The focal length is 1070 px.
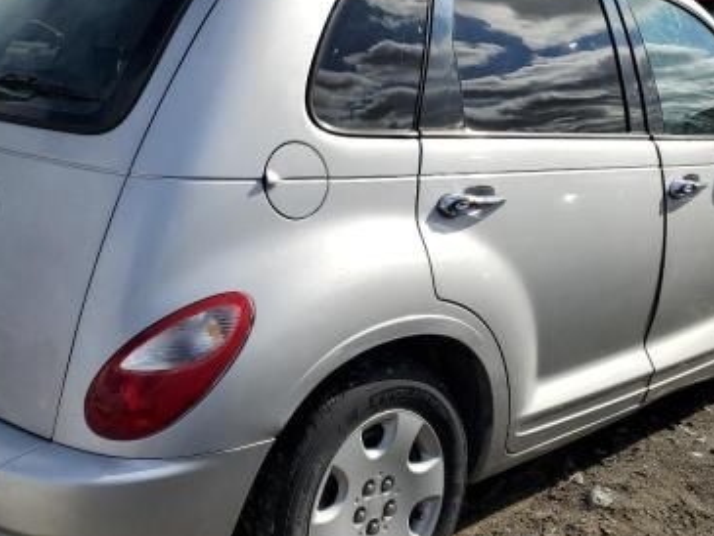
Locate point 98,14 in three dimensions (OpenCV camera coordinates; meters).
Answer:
(-0.63, -0.62, 2.57)

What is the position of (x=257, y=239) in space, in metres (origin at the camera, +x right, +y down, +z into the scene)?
(-0.22, -0.06, 2.31)

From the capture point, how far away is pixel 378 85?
8.64 feet

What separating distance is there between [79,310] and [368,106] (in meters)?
0.87

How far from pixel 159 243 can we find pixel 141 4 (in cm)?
67

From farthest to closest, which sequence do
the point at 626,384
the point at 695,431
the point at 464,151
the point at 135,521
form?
the point at 695,431 > the point at 626,384 > the point at 464,151 > the point at 135,521

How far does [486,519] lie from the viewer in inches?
137

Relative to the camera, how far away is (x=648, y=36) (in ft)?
11.7

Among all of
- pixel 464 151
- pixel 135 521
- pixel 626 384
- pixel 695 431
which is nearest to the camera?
pixel 135 521

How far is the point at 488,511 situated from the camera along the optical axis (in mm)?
3544

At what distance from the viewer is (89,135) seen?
91.9 inches

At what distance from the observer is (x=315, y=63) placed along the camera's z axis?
8.17ft

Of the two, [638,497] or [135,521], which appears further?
[638,497]

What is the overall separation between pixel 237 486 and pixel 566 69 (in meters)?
1.65

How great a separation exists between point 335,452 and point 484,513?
1204 millimetres

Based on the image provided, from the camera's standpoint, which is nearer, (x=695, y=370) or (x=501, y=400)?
(x=501, y=400)

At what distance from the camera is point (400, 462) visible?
8.84ft

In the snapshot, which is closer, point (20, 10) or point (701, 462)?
point (20, 10)

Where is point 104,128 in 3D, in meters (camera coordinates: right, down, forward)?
(-0.55, -0.31, 2.32)

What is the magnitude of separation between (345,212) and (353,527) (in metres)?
0.78

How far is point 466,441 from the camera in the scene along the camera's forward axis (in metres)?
2.93

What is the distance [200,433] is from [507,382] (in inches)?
41.2

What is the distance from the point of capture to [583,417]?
10.9 ft
